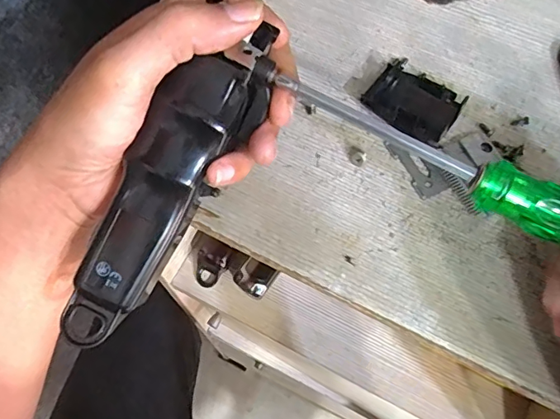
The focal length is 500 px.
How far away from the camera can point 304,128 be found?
29.5 cm

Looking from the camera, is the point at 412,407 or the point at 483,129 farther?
the point at 412,407

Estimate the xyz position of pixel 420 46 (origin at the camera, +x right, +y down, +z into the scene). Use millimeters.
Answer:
(89, -103, 317)

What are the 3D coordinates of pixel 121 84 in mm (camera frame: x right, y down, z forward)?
(-65, -51, 207)

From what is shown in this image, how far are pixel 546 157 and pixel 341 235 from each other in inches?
4.96

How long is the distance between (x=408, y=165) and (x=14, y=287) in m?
0.23

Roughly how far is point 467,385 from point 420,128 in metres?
0.32

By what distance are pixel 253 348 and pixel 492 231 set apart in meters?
0.59

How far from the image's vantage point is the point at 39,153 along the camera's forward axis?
0.757 feet

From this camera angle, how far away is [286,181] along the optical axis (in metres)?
0.28

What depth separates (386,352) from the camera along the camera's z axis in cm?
51.0

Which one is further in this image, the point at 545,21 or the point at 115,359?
the point at 115,359

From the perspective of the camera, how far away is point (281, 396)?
1.09 metres

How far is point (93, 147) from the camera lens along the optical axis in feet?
0.72

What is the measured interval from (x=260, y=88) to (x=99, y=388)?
513mm

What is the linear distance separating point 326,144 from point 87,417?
1.597 ft

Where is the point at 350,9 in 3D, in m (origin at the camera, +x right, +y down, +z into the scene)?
(0.046, -0.131, 0.330)

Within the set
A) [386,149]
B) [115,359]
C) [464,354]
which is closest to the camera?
[464,354]

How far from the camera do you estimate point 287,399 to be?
1.09 meters

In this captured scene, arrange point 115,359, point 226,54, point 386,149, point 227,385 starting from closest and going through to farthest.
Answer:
point 226,54
point 386,149
point 115,359
point 227,385

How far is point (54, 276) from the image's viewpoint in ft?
0.90

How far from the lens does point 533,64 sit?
309 mm
